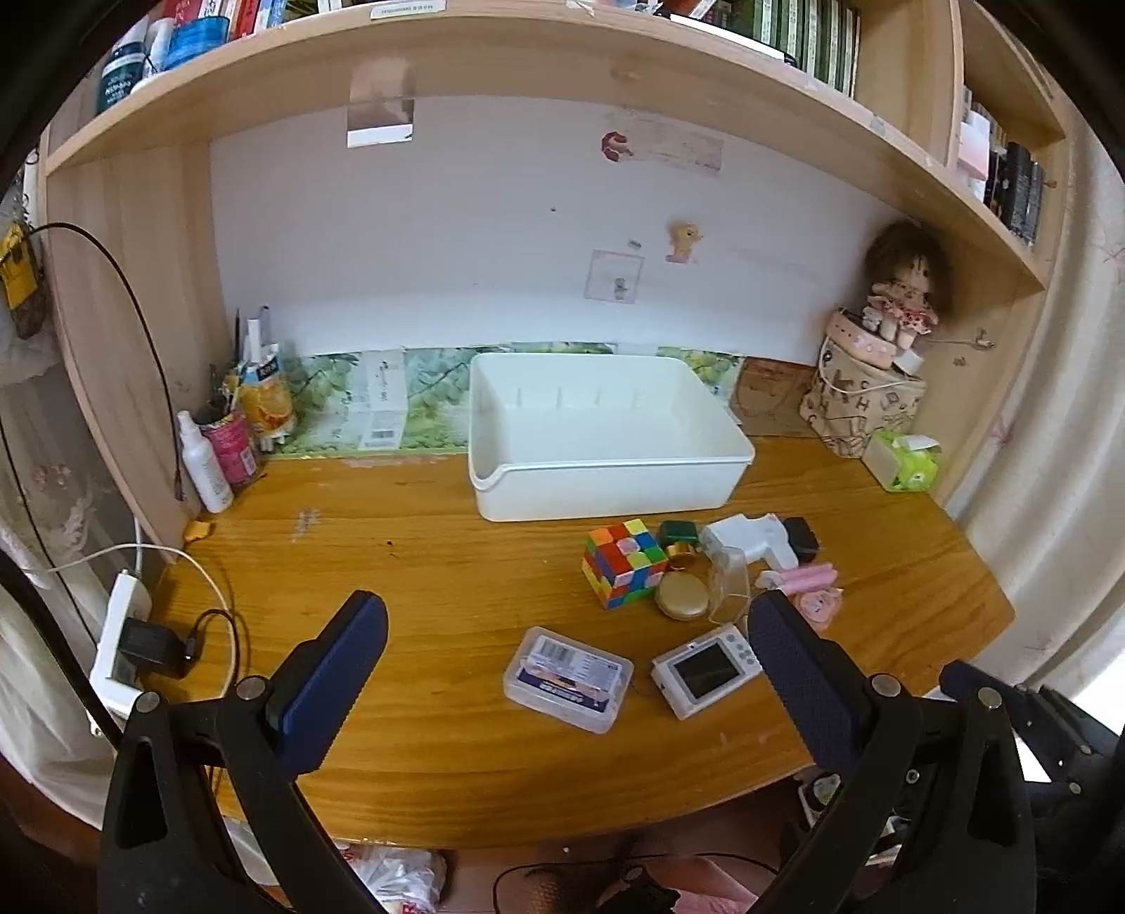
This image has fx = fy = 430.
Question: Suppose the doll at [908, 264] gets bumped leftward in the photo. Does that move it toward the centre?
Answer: yes

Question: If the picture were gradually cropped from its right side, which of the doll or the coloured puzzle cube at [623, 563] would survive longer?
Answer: the coloured puzzle cube

